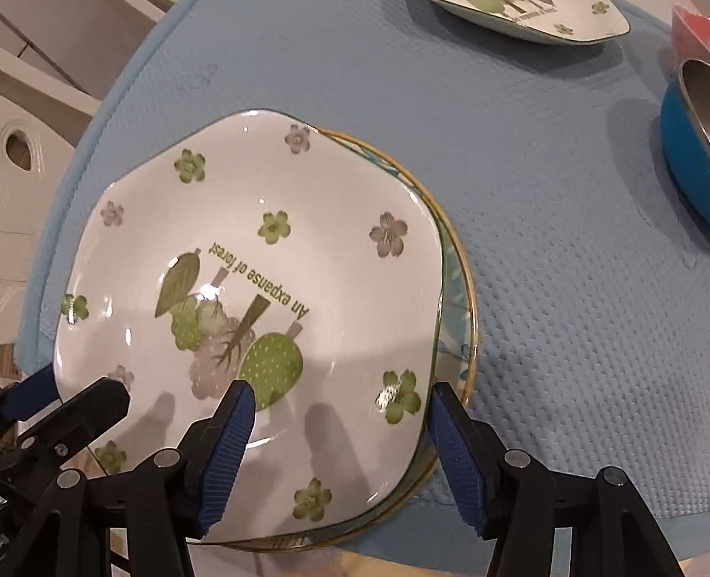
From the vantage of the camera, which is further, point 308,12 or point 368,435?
point 308,12

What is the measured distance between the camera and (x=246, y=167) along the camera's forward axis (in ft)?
0.481

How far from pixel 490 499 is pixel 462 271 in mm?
91

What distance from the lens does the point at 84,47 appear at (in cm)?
54.5

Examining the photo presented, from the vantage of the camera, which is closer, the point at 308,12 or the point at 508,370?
the point at 508,370

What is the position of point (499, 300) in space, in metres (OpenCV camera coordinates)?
(0.068, 0.006, 0.157)

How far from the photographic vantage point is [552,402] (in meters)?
0.143

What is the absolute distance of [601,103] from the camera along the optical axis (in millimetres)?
173

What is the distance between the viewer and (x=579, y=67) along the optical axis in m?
0.180

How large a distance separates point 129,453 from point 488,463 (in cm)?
14.6

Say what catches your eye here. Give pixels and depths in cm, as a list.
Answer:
- gold-rimmed plate [463, 294]: 13.4 cm
- blue mat [560, 265]: 15.7 cm

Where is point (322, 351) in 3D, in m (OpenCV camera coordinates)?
(-0.013, 0.025, 0.140)

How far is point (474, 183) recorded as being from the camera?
0.561 ft

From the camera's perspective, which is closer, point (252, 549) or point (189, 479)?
point (189, 479)

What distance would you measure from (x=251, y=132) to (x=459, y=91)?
129 mm

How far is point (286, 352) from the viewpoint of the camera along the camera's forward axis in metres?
0.143

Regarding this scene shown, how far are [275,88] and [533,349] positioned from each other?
8.51 inches

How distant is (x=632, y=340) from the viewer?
0.469 feet
